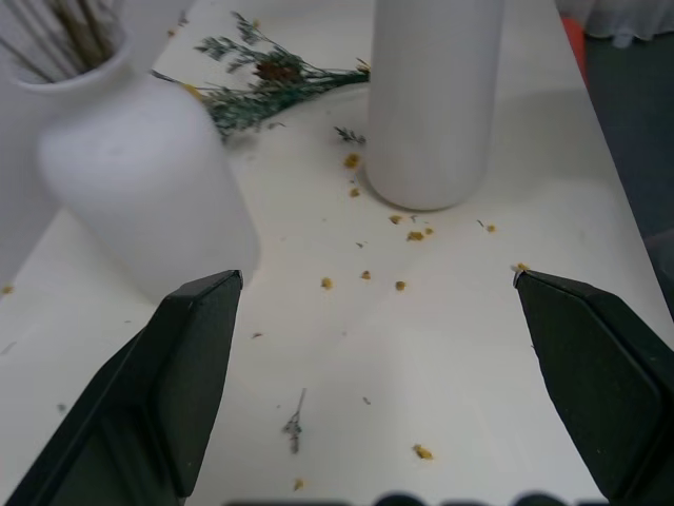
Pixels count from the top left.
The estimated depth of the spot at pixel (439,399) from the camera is 196 mm.
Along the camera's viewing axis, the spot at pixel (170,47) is 412 mm out.
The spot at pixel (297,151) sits 310 mm from the camera.
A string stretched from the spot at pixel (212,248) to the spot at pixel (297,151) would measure 131 mm.
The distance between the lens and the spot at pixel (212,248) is 208 mm.
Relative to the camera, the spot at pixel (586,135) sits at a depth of 292 mm.
